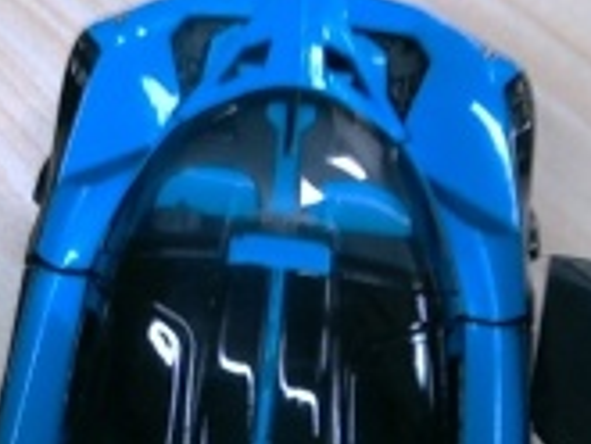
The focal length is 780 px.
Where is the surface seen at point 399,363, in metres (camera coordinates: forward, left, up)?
(0.078, -0.010, -0.014)

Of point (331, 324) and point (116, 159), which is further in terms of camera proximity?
point (116, 159)

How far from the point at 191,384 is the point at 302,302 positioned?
13mm

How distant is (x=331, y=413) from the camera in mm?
73

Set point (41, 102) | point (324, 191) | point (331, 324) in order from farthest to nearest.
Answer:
point (41, 102)
point (324, 191)
point (331, 324)

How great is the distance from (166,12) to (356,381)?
0.191 feet

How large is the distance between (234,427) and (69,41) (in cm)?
9.6

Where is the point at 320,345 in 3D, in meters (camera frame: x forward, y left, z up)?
(0.075, -0.002, -0.012)

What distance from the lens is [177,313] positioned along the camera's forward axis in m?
0.077

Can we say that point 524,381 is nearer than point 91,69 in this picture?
Yes

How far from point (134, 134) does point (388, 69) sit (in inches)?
1.46

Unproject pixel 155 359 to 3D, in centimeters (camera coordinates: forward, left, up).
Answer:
(7.5, 1.4, -1.3)

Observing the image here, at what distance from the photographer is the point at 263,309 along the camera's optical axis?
7.6 centimetres

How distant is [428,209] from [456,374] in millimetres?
24

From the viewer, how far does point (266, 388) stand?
0.238 feet

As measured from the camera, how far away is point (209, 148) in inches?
4.16

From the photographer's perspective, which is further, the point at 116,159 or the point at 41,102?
the point at 41,102

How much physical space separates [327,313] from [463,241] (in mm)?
24

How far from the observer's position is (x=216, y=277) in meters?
0.078

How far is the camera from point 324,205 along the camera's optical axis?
0.098 meters

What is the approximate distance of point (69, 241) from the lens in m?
0.095

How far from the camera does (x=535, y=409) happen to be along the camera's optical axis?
0.312ft

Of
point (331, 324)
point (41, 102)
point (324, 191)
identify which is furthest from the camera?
point (41, 102)
